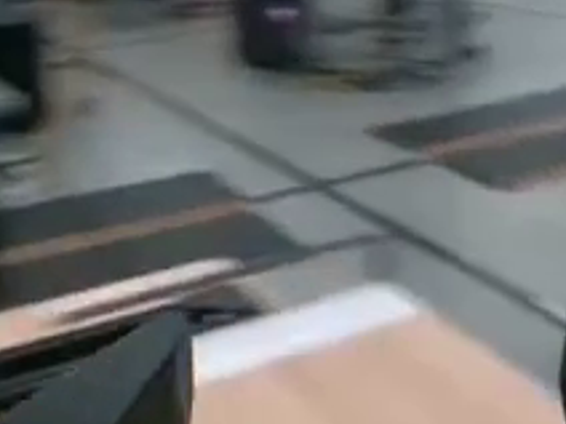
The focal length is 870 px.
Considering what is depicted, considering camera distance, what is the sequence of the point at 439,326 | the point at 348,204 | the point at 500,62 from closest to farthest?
the point at 439,326, the point at 348,204, the point at 500,62

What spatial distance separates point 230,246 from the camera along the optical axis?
306.7 cm

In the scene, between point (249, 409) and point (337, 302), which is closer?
point (249, 409)

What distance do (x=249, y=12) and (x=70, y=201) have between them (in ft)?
7.557

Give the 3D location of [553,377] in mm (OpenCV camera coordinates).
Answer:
(693, 423, 2203)

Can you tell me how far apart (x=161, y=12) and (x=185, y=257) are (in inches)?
132.35

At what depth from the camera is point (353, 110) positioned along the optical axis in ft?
14.916

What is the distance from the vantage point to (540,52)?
544.4 centimetres

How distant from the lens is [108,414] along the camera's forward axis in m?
0.075

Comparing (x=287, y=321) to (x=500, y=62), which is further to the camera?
(x=500, y=62)

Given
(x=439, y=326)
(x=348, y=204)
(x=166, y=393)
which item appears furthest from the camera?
(x=348, y=204)

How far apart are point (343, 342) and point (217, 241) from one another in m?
2.636

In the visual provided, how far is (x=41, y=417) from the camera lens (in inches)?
2.93

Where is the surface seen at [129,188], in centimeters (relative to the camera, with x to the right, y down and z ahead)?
(-64.4, -10.1, 365.9)

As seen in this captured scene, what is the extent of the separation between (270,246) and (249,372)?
2600mm

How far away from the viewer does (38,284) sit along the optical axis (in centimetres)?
283.4

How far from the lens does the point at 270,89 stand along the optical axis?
5.038m

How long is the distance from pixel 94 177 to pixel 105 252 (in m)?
0.800

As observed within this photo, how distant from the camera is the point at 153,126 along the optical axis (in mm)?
4468

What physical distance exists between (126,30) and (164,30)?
0.277 metres

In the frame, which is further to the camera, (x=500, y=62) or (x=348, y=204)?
(x=500, y=62)

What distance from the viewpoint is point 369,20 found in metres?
5.305

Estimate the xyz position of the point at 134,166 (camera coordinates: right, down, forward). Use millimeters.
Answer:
(-664, -204, 3910)
